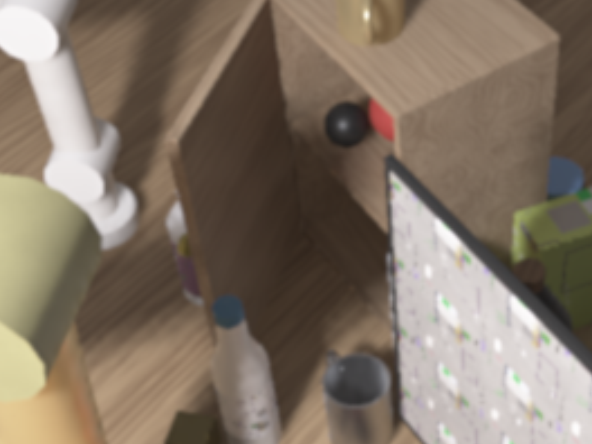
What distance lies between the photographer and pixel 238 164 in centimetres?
137.4

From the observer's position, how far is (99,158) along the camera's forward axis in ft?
5.110

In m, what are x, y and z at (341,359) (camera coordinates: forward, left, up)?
(1.362, -0.049, -0.148)

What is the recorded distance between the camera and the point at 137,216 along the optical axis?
5.447ft

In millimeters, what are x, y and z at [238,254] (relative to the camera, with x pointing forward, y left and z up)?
(1428, 64, -36)

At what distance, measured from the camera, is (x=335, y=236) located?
1610 millimetres

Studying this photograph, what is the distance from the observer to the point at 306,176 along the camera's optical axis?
1.561 m

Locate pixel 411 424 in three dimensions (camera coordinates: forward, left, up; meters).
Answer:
(1.251, -0.114, -0.201)

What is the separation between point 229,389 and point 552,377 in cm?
47.1

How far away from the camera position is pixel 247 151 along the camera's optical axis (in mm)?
1391

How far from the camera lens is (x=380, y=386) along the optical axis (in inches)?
54.52

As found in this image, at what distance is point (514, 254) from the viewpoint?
4.730 ft

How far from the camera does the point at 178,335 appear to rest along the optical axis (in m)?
1.535
